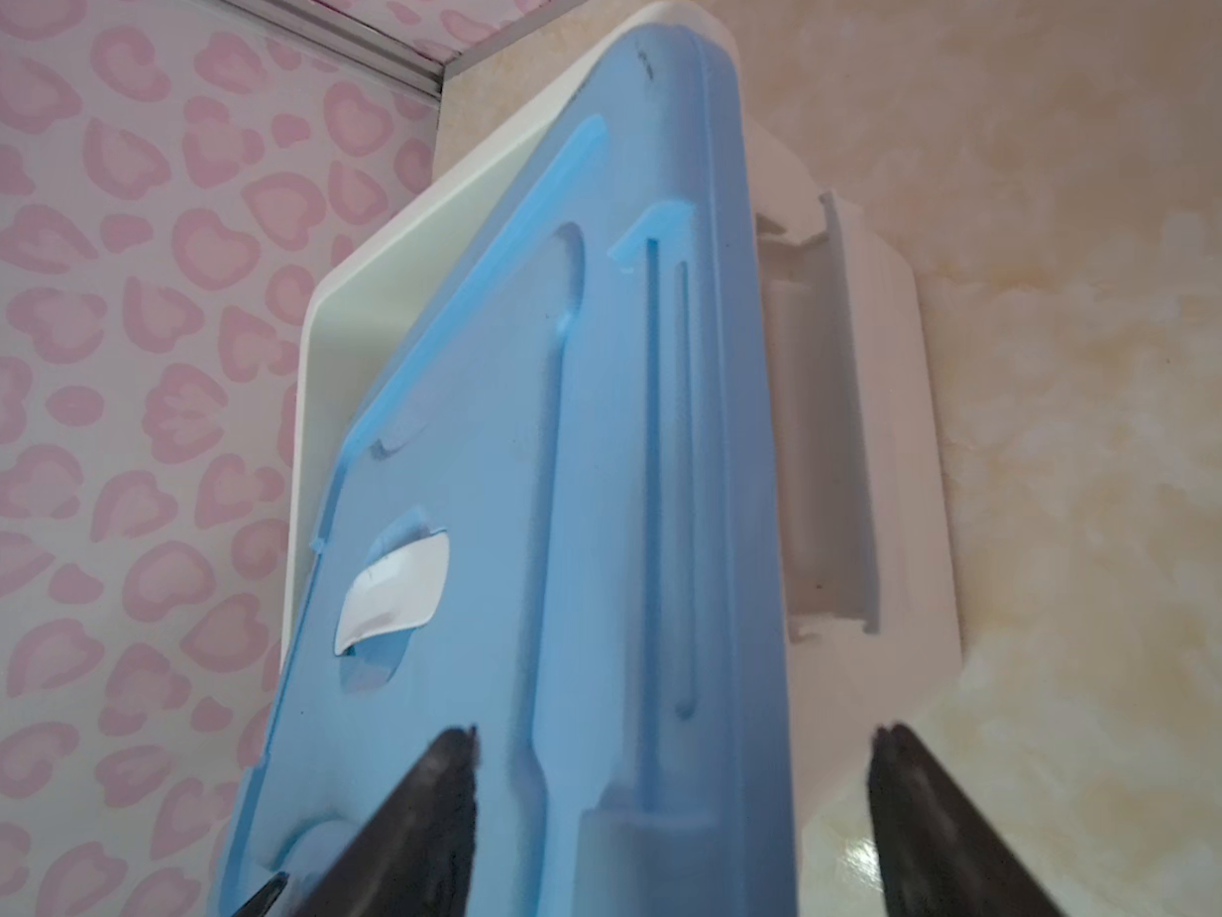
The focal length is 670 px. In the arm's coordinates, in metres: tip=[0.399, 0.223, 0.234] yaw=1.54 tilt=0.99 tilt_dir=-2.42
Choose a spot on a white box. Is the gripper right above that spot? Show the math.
White box: at (340, 303)
Going straight down, the gripper lands at: (684, 756)
Error right in the image ≈ -0.325 m
Error up in the image ≈ 0.148 m
Image right, in the arm's axes = (cos(yaw), sin(yaw)) = (cos(1.54), sin(1.54)) = (0.031, 1.000)
Image up, in the arm's axes = (-sin(yaw), cos(yaw)) = (-1.000, 0.031)
Move = error right × image right + error up × image up = -0.325 × (0.031, 1.000) + 0.148 × (-1.000, 0.031) = (-0.158, -0.320) m
Target = tip + move = (0.399, 0.223) + (-0.158, -0.320) = (0.241, -0.097) m
Length of the move = √((-0.158)² + (-0.320)²) = 0.357 m
Lined up (within 0.02 m)? 0.357 ≥ 0.02, so no
